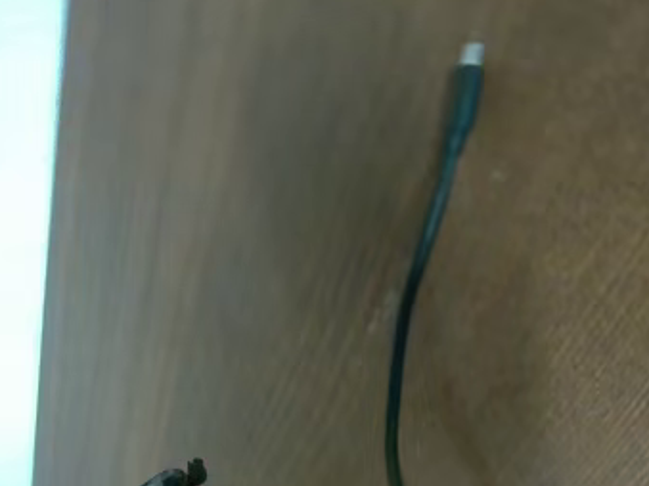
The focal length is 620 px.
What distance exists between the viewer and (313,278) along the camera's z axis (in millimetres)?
260

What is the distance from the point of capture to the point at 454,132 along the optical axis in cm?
19.7

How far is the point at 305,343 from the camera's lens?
0.271 meters

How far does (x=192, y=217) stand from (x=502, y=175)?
17.6 centimetres

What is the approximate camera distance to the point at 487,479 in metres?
0.210

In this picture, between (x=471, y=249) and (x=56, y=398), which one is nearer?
(x=471, y=249)

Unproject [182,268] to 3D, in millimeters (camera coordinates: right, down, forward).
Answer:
(-71, 14, 332)

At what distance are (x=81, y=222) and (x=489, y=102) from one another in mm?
297

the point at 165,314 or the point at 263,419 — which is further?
the point at 165,314

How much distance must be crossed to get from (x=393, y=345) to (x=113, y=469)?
29.6 centimetres

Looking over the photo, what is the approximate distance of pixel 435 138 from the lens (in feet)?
0.669

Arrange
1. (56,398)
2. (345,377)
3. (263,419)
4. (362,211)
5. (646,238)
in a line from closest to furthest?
(646,238) → (362,211) → (345,377) → (263,419) → (56,398)

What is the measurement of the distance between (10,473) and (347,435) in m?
0.393

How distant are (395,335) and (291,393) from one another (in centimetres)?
7.5

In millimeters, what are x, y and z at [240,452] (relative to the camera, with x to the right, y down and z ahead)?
(-42, 108, 324)

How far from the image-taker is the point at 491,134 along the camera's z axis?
189mm

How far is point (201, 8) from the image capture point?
0.934ft

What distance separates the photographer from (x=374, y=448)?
25.0 cm

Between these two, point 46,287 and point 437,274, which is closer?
point 437,274

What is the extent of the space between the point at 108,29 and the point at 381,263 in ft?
0.687

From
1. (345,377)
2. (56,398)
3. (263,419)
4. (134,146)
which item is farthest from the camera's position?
(56,398)

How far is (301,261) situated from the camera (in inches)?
10.40

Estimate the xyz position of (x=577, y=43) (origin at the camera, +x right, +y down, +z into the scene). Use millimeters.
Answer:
(69, -55, 165)
